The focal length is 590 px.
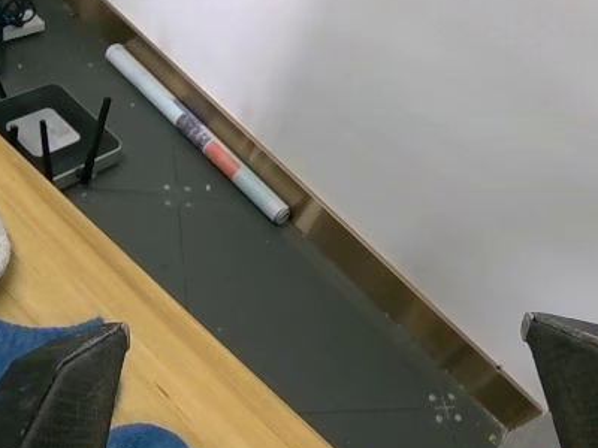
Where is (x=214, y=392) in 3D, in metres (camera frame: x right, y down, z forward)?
(-0.041, 0.081, 0.273)

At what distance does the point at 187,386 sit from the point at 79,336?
7.67 inches

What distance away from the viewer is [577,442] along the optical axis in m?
0.087

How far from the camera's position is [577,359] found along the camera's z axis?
0.087 m

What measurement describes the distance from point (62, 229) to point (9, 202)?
0.109 ft

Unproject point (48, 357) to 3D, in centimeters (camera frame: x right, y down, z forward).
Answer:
(-3.4, 1.8, 7.7)

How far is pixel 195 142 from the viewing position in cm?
124.8

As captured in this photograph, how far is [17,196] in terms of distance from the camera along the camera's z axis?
31.9 cm

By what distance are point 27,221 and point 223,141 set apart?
0.956 meters

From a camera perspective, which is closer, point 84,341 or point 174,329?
point 84,341

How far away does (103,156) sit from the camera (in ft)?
3.677

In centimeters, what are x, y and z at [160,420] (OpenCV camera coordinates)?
(-6.4, 9.0, 25.7)

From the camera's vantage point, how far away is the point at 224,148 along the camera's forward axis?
4.049 ft

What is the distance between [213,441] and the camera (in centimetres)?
25.8

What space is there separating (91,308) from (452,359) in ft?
3.045

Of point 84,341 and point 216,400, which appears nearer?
point 84,341

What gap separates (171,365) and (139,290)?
4.8cm

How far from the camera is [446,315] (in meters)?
1.081

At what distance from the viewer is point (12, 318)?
0.268m

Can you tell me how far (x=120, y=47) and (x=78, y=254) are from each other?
3.733 ft
